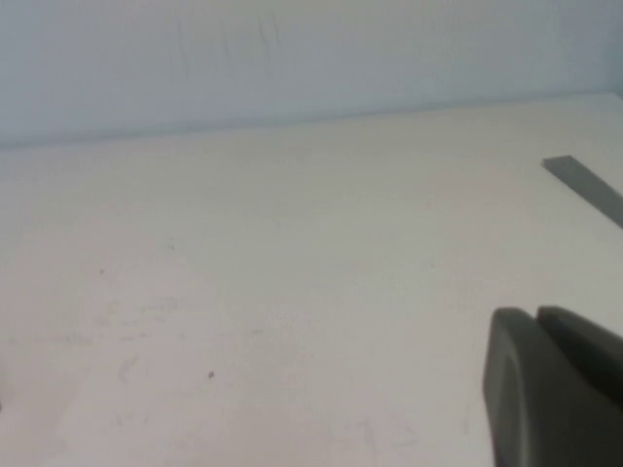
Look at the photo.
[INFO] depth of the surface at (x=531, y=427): 77 mm
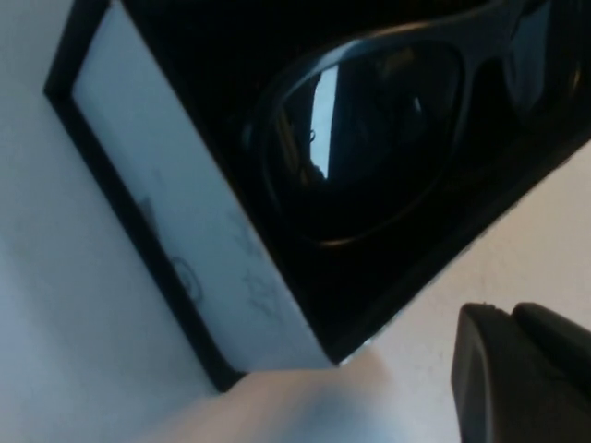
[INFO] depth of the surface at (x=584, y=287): 181 mm
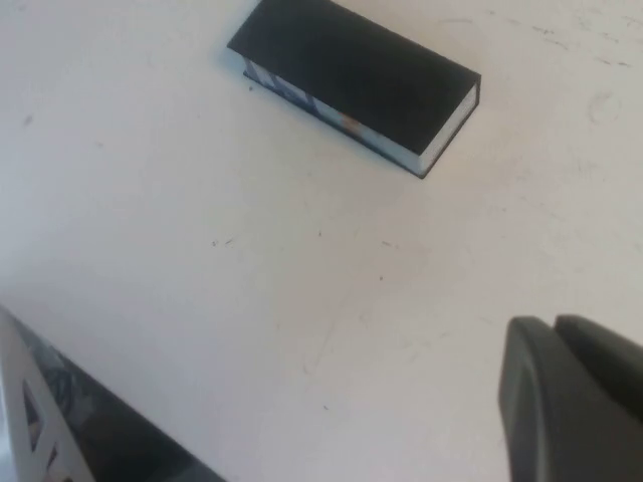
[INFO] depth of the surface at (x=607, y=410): 85 mm
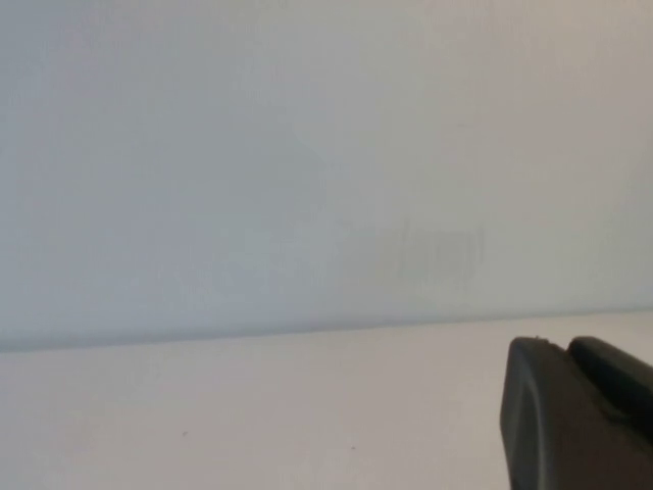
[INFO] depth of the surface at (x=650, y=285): 827 mm
